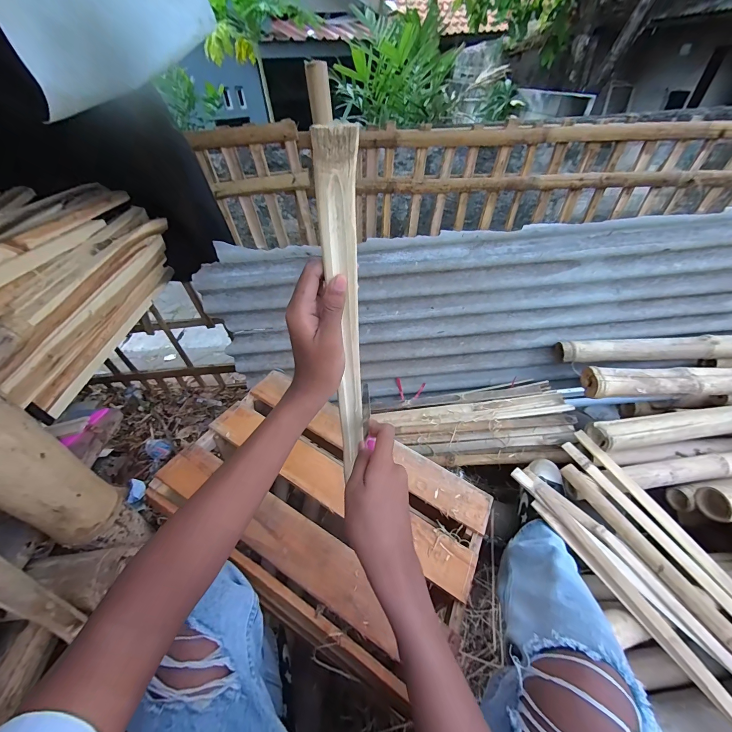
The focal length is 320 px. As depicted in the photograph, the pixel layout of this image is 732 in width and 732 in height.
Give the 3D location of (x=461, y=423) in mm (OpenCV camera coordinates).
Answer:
(273, 165, 911)

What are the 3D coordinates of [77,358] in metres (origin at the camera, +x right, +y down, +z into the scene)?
(-0.605, -0.016, 0.669)

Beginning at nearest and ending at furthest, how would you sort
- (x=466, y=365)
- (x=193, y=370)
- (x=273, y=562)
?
(x=273, y=562), (x=466, y=365), (x=193, y=370)

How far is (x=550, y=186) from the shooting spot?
94.4 cm

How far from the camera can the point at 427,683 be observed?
0.25 meters

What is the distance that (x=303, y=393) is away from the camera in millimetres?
309

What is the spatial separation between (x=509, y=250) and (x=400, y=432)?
1.986 feet

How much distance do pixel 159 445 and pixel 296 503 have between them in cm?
56.9

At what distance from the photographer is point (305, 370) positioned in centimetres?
30.2

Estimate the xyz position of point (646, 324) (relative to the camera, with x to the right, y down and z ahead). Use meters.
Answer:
(0.896, -0.134, 1.020)

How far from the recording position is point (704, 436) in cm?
76.1

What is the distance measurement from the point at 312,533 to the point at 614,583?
55.9cm

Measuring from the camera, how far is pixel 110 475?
1111 mm

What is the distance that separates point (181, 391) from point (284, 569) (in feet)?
3.69

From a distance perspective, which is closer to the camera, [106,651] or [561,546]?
[106,651]

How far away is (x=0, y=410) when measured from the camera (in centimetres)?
34.4

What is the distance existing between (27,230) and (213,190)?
17.38 inches

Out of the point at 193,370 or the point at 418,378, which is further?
the point at 193,370

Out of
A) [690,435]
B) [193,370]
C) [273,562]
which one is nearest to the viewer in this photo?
[273,562]

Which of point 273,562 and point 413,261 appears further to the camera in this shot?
point 413,261

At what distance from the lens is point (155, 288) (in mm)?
964

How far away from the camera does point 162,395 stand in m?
1.39

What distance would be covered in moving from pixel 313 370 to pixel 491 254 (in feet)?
2.59
